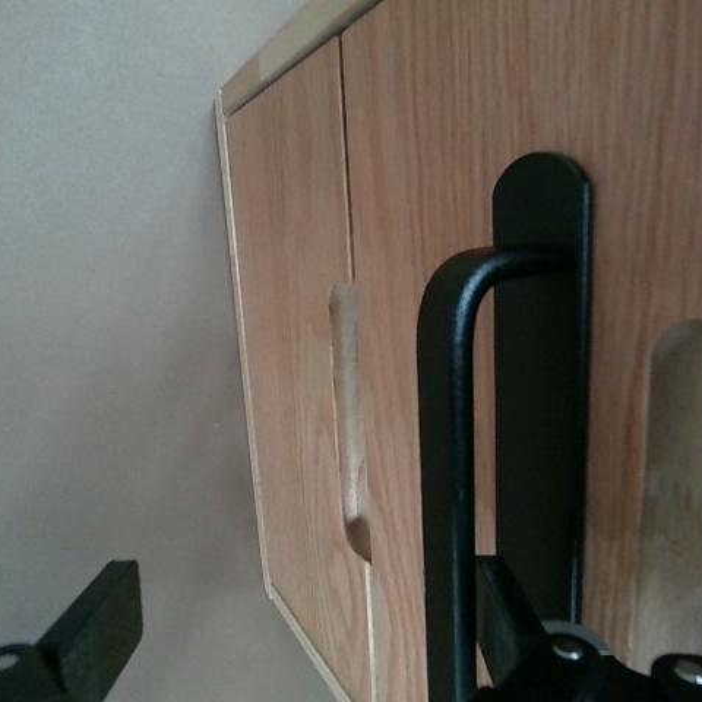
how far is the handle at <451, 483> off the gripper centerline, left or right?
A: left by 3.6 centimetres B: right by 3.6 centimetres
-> B
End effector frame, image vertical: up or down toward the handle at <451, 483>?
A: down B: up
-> B
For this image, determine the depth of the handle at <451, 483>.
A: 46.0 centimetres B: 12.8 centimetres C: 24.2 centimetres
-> B
